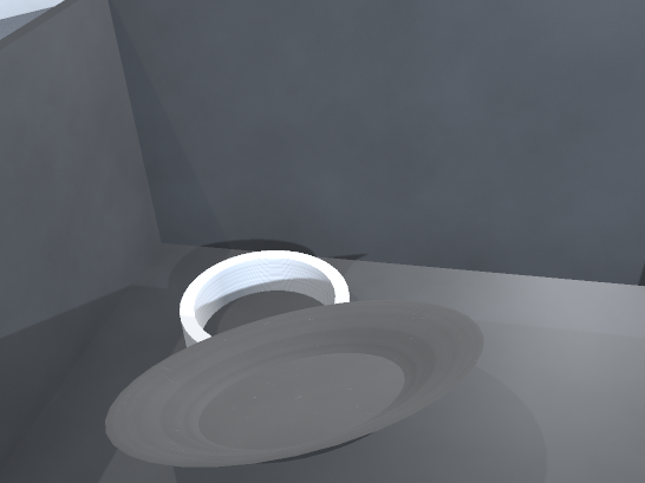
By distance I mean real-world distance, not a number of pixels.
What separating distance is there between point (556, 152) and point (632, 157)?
38mm

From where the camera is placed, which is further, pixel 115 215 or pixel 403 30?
pixel 115 215

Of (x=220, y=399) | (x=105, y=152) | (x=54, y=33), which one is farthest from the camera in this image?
(x=105, y=152)

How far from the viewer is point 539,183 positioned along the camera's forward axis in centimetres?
41.0

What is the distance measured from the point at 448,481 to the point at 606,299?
160 mm

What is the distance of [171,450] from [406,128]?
0.221 metres

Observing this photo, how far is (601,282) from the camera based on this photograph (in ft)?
1.429

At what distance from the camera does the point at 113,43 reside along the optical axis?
417 mm

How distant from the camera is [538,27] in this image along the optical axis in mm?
364

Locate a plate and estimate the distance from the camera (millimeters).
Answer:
[294, 384], 328 millimeters

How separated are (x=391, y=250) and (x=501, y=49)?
0.140 metres

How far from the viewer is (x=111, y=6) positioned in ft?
1.341

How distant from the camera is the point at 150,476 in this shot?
33.9 centimetres

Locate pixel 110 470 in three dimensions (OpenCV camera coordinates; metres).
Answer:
(-0.097, 0.105, 0.343)

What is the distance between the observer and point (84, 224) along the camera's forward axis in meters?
0.401

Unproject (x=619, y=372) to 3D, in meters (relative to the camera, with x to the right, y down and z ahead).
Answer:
(0.149, 0.066, 0.375)

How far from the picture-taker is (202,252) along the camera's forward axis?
48.5 centimetres

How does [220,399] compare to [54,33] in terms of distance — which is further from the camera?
[54,33]
